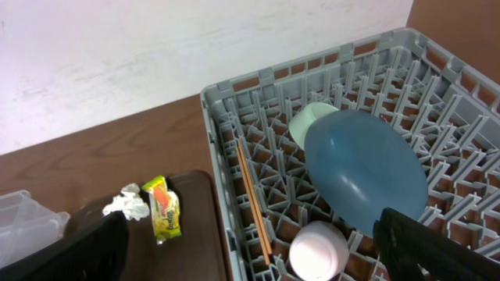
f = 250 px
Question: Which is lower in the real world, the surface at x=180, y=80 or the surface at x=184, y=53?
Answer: surface at x=180, y=80

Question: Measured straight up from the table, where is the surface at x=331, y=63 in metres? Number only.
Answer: 0.074

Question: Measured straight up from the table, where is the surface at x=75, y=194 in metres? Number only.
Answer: 0.000

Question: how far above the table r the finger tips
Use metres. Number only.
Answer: 0.345

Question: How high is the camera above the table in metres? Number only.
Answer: 0.439

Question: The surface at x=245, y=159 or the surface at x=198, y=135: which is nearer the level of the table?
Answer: surface at x=198, y=135

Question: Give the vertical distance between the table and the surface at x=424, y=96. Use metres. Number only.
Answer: 0.032

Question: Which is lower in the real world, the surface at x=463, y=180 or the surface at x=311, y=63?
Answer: surface at x=463, y=180

